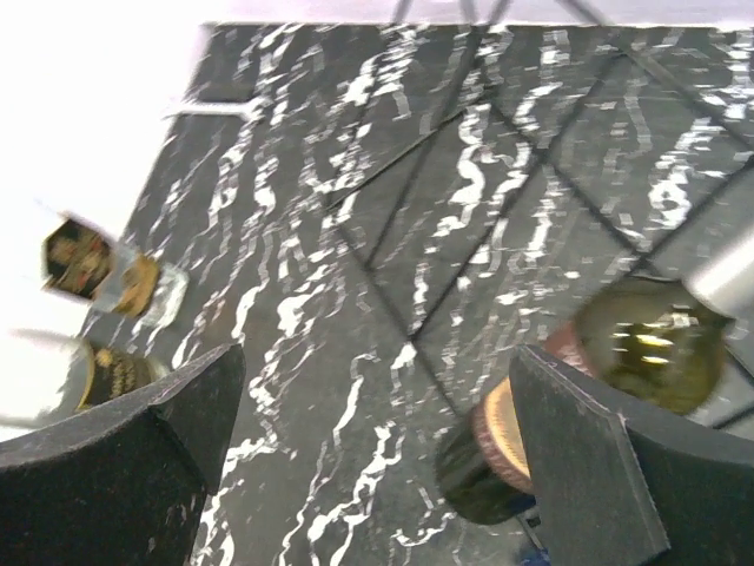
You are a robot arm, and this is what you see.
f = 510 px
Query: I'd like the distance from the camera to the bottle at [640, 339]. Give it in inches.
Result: About 9.3 inches.
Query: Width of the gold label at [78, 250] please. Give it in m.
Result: That'd be about 0.058 meters.
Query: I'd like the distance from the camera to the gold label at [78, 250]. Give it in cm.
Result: Roughly 42.3 centimeters from the viewpoint.
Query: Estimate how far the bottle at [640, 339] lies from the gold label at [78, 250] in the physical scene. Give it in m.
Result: Just about 0.421 meters.
